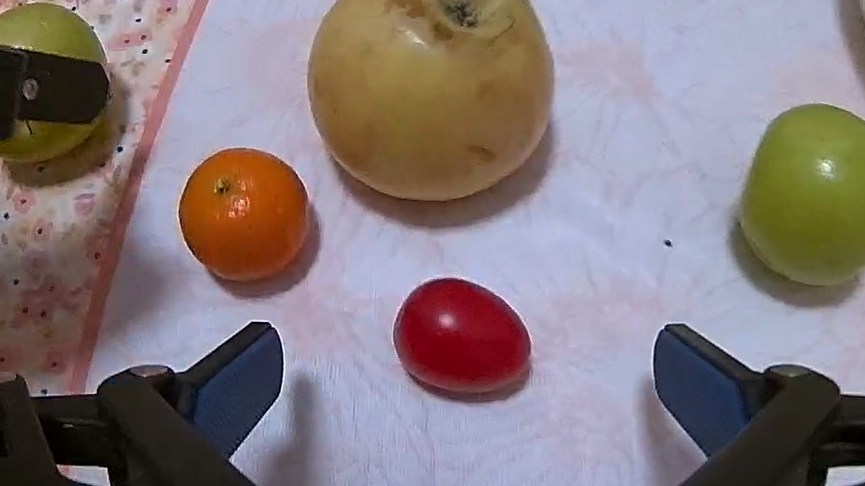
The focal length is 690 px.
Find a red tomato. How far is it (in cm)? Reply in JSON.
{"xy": [456, 337], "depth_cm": 16.4}
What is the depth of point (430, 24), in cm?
16.9
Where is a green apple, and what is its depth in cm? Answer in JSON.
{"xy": [821, 195], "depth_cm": 16.6}
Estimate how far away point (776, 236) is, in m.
0.176
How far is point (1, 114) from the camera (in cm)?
12.6
